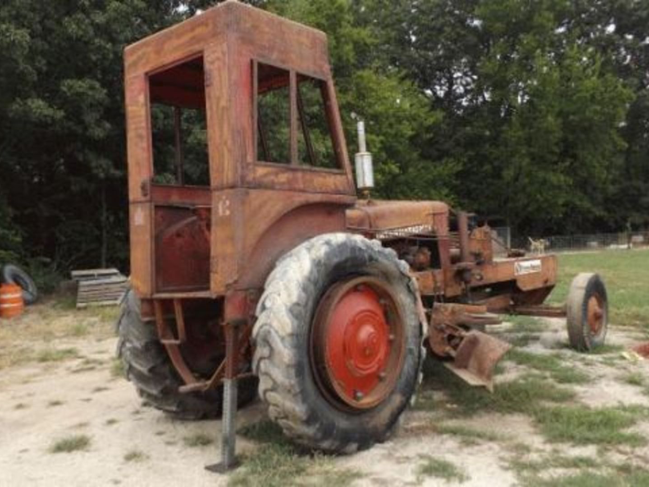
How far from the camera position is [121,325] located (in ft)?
17.6

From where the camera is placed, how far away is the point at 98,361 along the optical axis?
28.9 ft

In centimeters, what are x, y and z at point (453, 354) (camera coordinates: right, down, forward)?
(107, 92, 592)

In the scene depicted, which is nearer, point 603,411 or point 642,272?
point 603,411

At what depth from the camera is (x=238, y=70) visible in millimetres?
4442

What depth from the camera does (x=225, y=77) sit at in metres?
4.42

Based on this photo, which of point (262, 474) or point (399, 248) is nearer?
point (262, 474)

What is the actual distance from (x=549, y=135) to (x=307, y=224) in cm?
3706

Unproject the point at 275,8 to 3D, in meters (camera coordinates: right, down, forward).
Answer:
(-1.37, -6.50, 19.64)

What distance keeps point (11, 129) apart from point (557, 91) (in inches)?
1239

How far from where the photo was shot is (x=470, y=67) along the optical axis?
4480 centimetres

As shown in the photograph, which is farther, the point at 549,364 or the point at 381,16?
the point at 381,16

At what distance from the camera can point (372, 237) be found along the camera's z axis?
605 cm

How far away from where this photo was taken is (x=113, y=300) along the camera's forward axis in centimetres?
1532

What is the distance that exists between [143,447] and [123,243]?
1632cm

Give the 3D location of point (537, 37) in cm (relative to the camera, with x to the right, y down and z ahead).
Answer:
(1261, -1219, 4228)

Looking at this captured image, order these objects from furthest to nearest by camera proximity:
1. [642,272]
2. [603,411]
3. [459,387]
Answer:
1. [642,272]
2. [459,387]
3. [603,411]

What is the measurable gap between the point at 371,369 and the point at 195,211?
72.3 inches

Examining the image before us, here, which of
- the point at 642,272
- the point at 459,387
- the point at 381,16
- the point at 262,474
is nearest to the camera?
the point at 262,474

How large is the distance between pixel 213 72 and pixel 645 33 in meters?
48.8

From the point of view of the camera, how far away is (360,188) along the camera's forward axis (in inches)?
221

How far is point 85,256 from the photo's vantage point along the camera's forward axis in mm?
20463

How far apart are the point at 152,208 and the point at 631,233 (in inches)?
1654
